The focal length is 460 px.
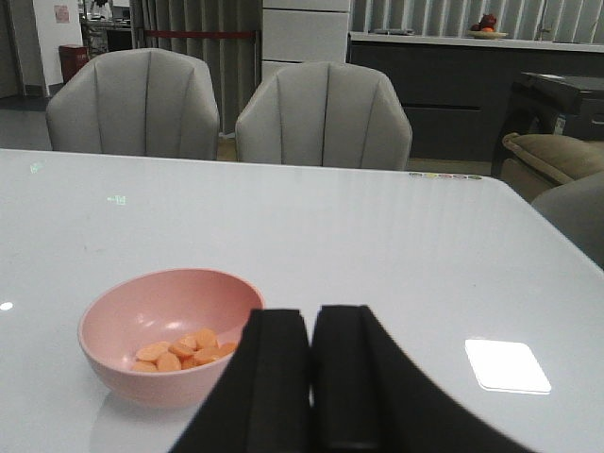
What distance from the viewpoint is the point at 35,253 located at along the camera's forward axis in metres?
0.549

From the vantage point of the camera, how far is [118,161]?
88.7 centimetres

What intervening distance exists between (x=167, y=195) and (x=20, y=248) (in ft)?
0.753

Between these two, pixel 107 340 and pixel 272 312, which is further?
pixel 107 340

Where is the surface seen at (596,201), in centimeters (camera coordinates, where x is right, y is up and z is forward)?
(45.3, 2.1, 71.4)

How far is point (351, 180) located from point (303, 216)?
7.62 inches

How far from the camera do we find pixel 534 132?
186.5 cm

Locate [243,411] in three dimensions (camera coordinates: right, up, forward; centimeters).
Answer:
(-0.9, -3.2, 7.6)

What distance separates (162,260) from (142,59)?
1029 millimetres

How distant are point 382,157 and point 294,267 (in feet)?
2.618

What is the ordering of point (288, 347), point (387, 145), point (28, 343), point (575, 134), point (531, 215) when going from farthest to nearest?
point (575, 134)
point (387, 145)
point (531, 215)
point (28, 343)
point (288, 347)

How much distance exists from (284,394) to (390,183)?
30.62 inches

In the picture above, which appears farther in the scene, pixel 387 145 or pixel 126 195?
pixel 387 145

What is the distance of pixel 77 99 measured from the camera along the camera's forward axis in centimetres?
131.6

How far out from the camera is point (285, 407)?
80 millimetres

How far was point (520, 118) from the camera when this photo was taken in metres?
2.016

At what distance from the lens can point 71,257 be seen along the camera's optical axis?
0.544m

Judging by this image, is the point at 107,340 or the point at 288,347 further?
the point at 107,340

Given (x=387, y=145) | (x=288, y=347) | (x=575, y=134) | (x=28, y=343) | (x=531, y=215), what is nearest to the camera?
(x=288, y=347)

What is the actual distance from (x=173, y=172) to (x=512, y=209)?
585 millimetres

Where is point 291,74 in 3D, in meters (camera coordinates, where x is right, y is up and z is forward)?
(-0.023, 0.404, 1.329)

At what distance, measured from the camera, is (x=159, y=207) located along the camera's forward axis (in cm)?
69.2

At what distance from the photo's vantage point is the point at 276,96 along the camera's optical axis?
131.6 cm
